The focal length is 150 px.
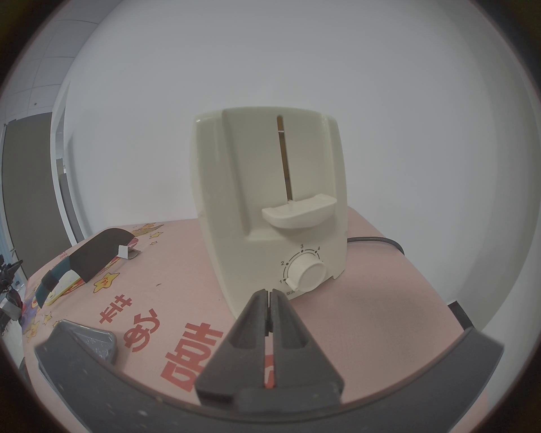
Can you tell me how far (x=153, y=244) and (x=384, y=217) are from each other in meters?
0.606

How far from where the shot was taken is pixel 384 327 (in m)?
0.081

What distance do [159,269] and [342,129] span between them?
46.9 centimetres

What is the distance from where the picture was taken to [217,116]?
70 mm

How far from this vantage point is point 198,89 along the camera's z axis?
0.992 ft

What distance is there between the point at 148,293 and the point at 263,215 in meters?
0.194

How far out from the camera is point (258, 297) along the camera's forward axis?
0.078 metres

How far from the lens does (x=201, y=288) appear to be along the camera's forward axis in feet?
0.508

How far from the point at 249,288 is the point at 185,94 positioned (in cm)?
51.4

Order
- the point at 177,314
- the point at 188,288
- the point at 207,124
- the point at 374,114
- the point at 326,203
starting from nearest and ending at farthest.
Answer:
the point at 207,124
the point at 326,203
the point at 177,314
the point at 188,288
the point at 374,114

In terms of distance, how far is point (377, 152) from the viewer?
29.5 centimetres

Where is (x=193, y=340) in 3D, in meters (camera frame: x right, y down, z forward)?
(-0.066, 0.107, 0.093)

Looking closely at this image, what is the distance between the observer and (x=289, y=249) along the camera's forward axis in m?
0.104

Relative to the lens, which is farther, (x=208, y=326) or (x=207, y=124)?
(x=208, y=326)

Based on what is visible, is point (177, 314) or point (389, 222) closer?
point (177, 314)

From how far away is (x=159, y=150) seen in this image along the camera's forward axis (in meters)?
0.379

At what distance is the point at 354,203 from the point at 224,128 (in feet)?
1.234

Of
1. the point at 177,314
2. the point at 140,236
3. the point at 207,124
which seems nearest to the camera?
the point at 207,124

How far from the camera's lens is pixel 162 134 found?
14.15 inches

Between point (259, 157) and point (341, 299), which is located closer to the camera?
point (259, 157)

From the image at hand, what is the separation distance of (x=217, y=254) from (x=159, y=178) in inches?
19.54

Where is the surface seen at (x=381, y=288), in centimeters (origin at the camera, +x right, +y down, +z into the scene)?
(11.2, 7.4, 11.8)

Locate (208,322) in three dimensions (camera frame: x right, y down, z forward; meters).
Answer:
(-0.058, 0.099, 0.111)
